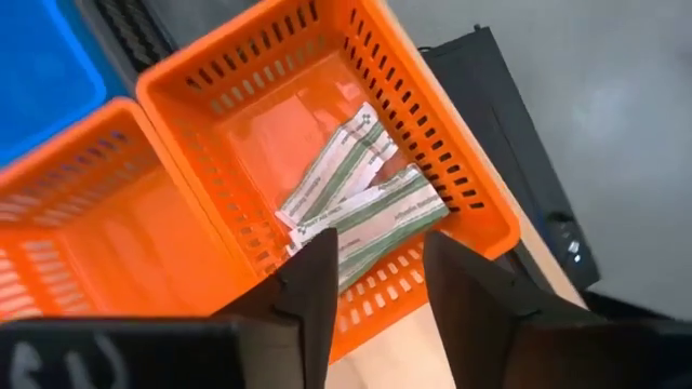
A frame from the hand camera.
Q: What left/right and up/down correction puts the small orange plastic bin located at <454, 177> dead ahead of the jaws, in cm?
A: Right by 4.3cm, up by 0.2cm.
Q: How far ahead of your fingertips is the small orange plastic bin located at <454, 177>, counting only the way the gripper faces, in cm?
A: 7.4cm.
